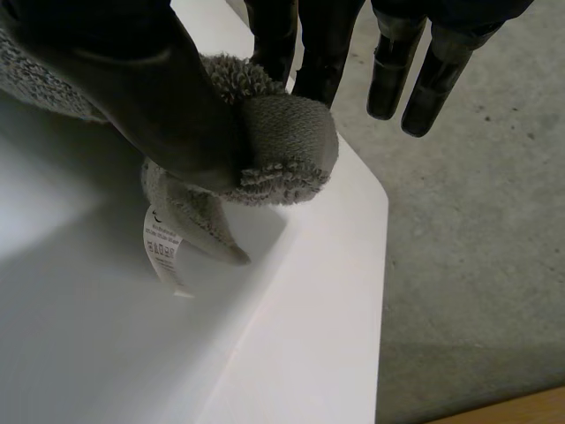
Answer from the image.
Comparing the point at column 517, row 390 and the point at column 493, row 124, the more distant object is the point at column 517, row 390.
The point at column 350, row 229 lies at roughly 445 millimeters from the camera.
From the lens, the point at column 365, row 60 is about 606 millimeters away.
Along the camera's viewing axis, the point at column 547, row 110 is 553 millimeters out.
